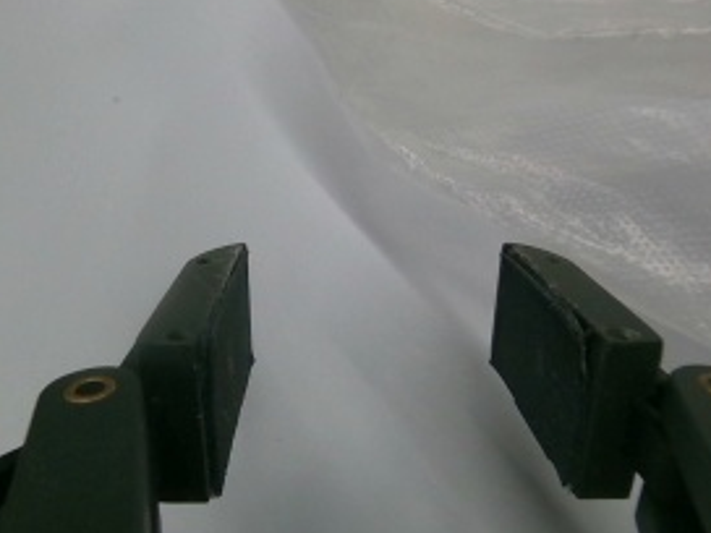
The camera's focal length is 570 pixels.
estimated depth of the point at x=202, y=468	7 centimeters.
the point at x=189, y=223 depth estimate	17 centimeters.
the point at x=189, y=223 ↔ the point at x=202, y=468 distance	11 centimeters.
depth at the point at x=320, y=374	14 centimeters.
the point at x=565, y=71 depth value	16 centimeters.
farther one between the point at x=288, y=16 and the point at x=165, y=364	The point at x=288, y=16.
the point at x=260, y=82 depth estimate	19 centimeters.
